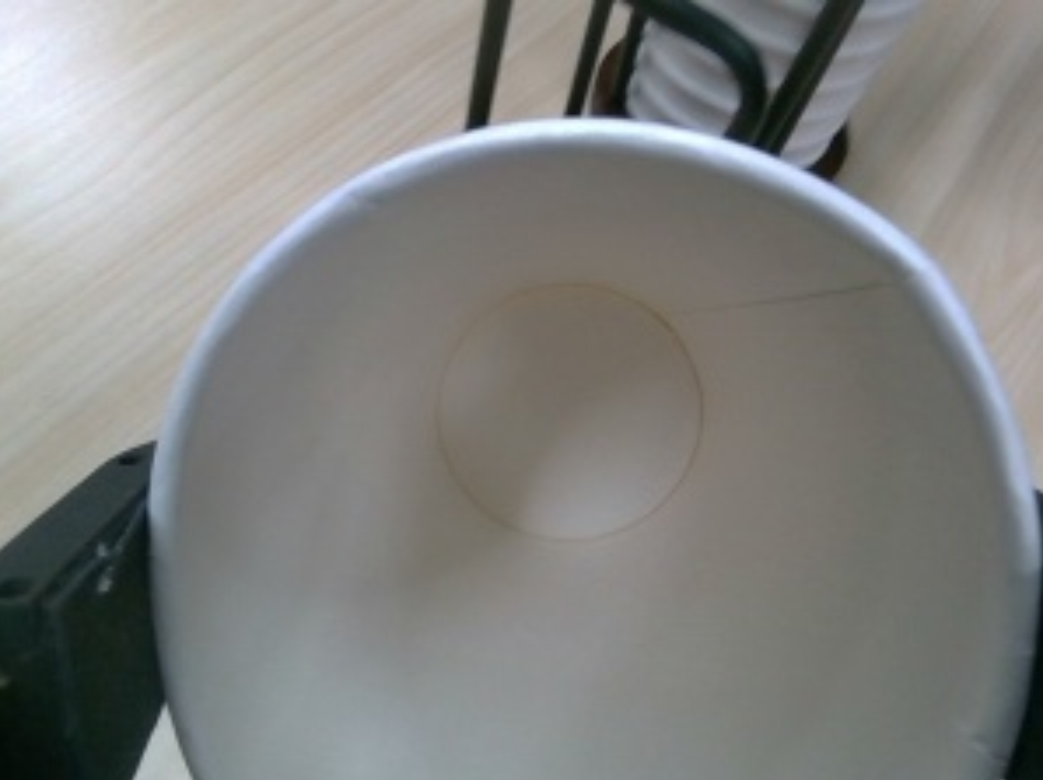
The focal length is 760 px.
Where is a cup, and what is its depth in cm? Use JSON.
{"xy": [593, 526], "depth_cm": 15.2}
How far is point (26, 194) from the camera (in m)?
0.270
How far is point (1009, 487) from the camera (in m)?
0.069
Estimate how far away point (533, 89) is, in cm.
32.1
